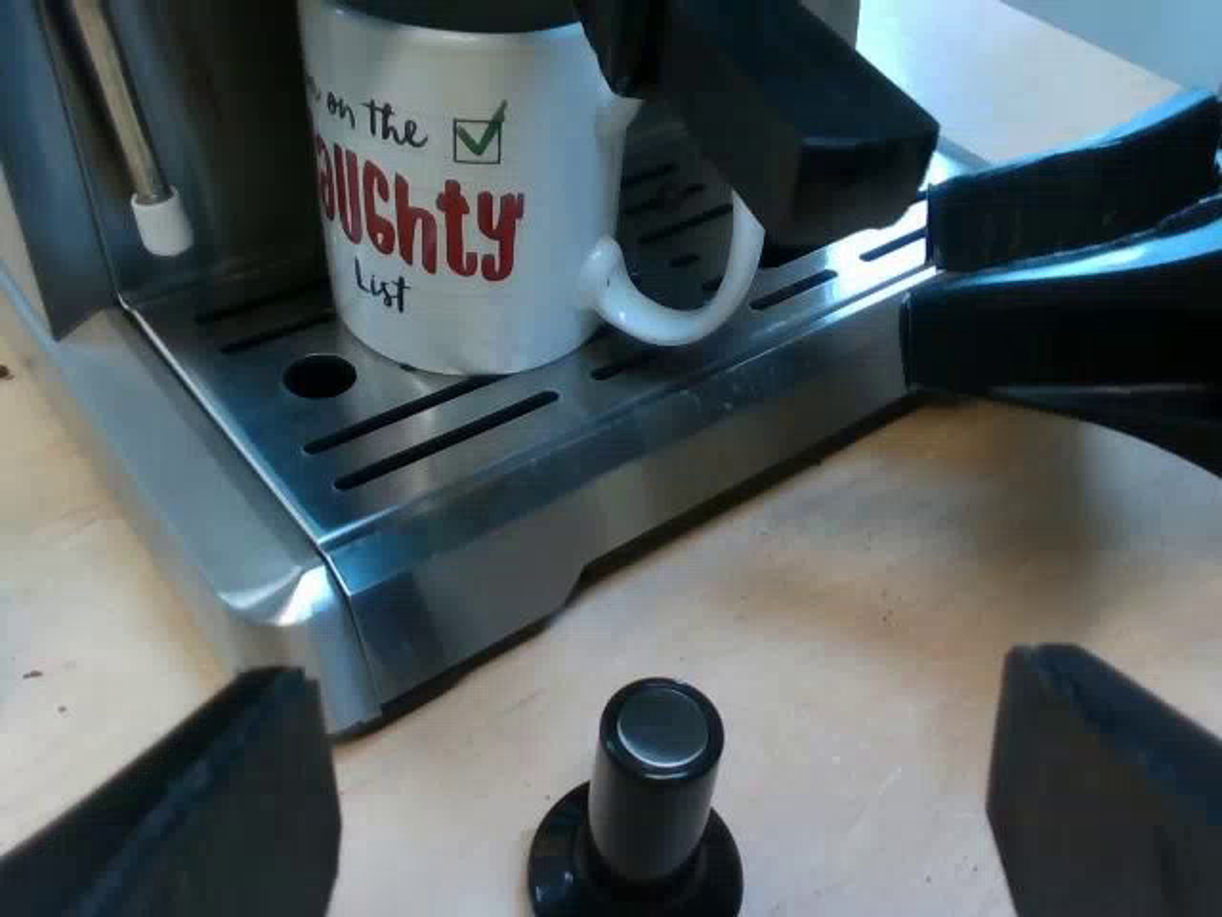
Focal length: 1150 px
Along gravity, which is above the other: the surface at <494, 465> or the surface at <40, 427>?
the surface at <494, 465>
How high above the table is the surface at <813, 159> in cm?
18.9 centimetres
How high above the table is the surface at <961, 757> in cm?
0.0 centimetres
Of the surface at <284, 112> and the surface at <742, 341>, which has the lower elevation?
the surface at <742, 341>
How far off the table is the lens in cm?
25.6 centimetres
